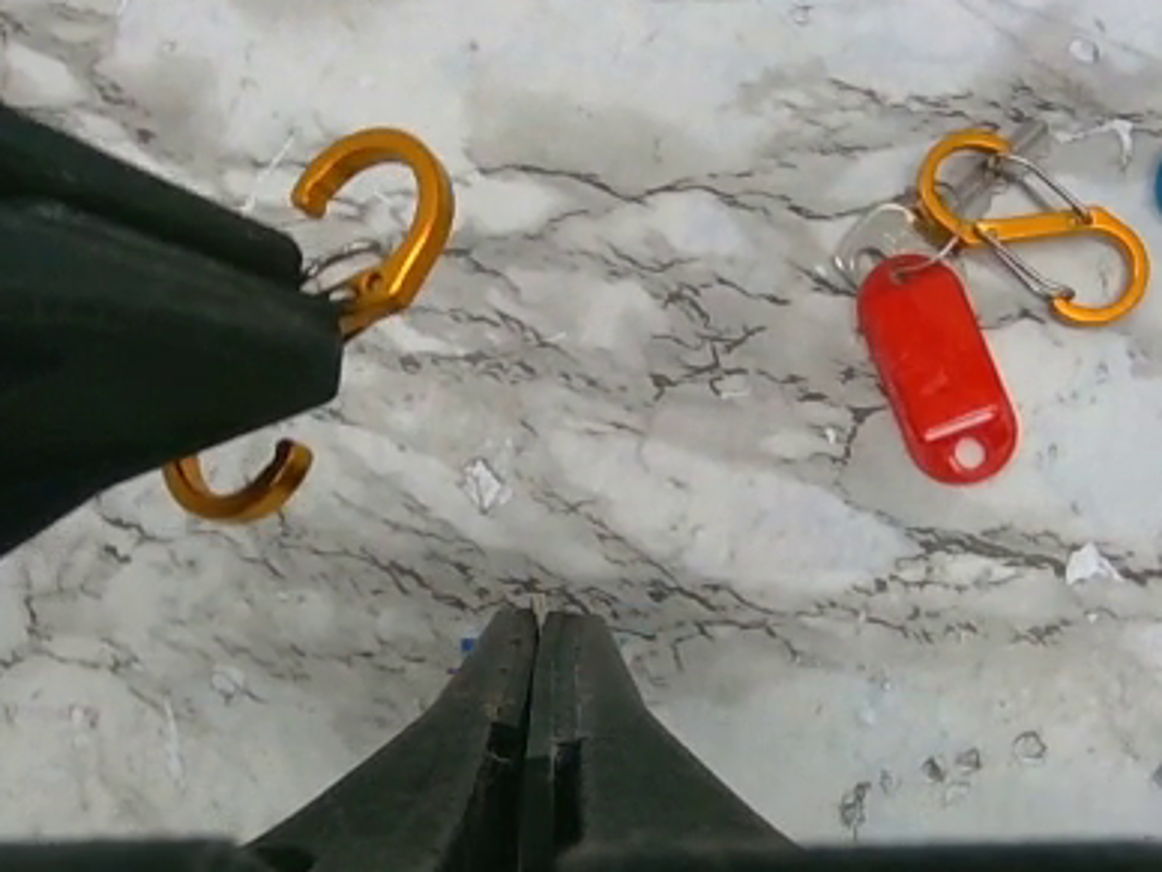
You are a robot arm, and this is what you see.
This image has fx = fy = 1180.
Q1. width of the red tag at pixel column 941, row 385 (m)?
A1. About 0.022 m.

